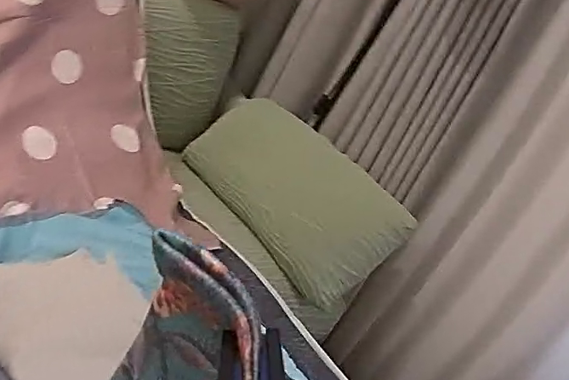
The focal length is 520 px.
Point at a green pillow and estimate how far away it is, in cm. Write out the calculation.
Position in the image: (319, 214)
Edge pixels: (256, 234), (339, 151)
Span in the image = √((339 − 256)² + (234 − 151)²) = 117 px
Actual span ≈ 27.7 cm
Distance from the camera = focal length × actual span / span in the image = 520 × 27.7 / 117 = 123.1 cm
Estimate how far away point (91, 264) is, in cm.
70.7
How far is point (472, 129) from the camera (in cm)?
117.0
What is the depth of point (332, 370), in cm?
87.4
